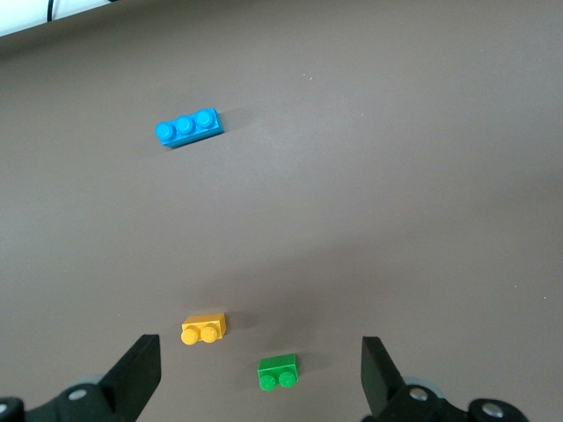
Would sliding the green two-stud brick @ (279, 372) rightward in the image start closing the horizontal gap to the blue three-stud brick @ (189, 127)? no
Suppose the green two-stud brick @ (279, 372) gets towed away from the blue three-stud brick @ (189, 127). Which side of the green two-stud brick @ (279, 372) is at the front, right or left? right
